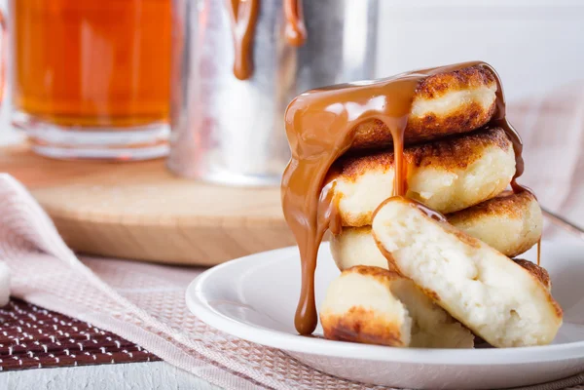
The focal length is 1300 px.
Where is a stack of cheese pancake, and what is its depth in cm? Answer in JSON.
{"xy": [419, 213], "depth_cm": 38.9}
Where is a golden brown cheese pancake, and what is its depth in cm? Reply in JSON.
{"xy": [477, 222], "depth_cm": 42.5}
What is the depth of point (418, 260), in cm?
38.7
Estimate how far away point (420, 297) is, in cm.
38.9
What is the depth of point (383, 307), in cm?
37.9
